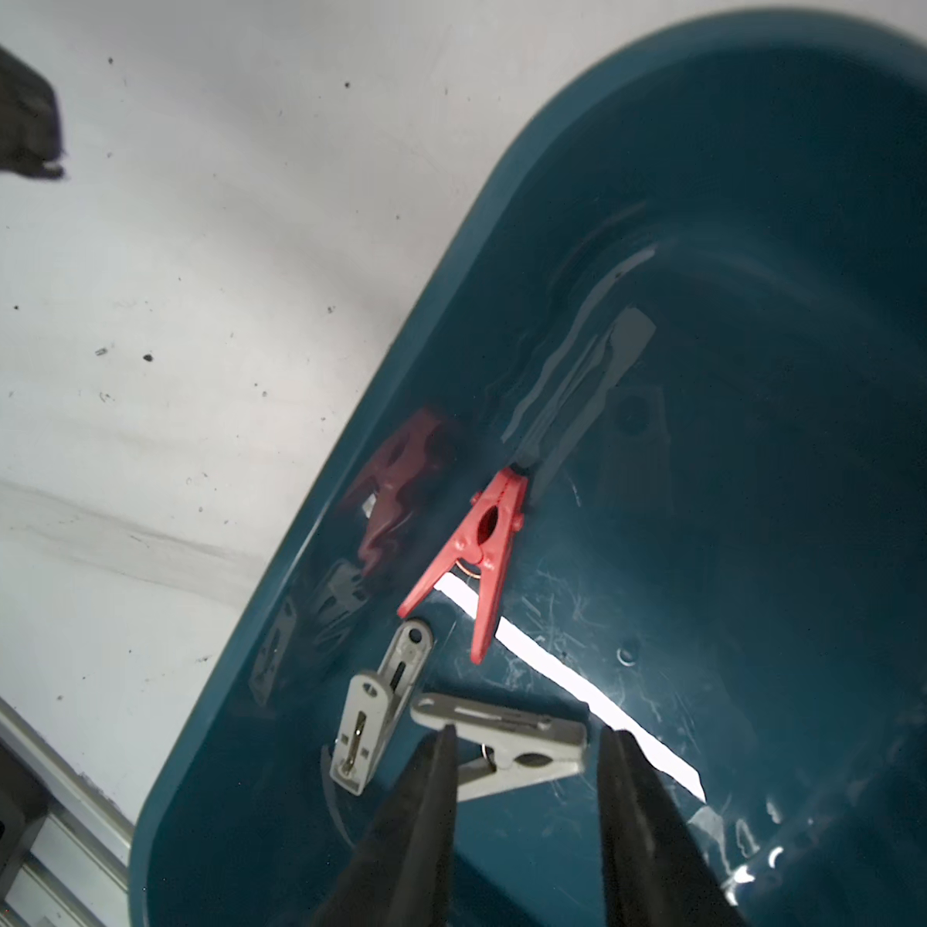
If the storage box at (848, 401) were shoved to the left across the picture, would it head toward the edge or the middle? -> The middle
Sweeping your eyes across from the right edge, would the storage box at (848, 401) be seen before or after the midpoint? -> Before
